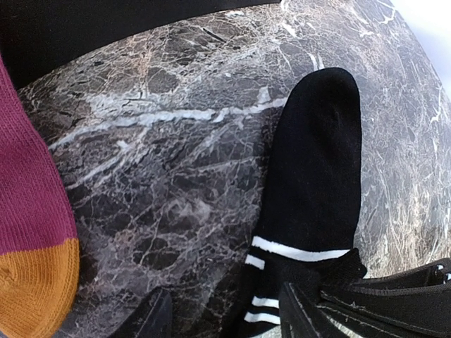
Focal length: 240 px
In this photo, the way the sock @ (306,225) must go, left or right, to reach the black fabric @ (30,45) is left.
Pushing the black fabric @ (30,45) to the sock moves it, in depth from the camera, farther
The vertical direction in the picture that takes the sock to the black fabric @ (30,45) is up.
